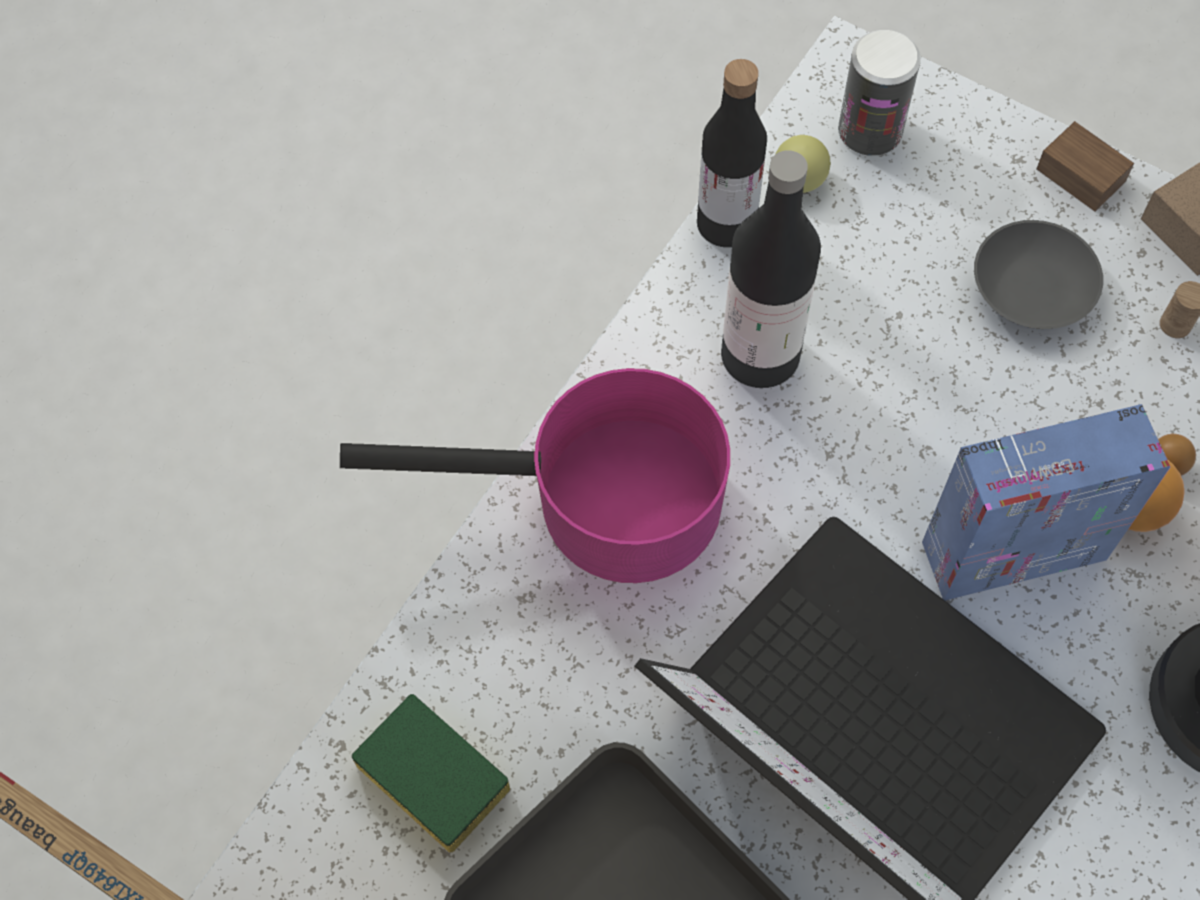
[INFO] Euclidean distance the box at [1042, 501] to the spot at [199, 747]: 145 cm
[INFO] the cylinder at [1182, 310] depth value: 155 cm
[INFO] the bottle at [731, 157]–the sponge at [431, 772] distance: 61 cm
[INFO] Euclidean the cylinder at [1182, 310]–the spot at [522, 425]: 124 cm
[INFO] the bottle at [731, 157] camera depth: 151 cm
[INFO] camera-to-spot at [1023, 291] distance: 161 cm
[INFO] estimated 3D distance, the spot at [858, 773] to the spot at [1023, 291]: 51 cm
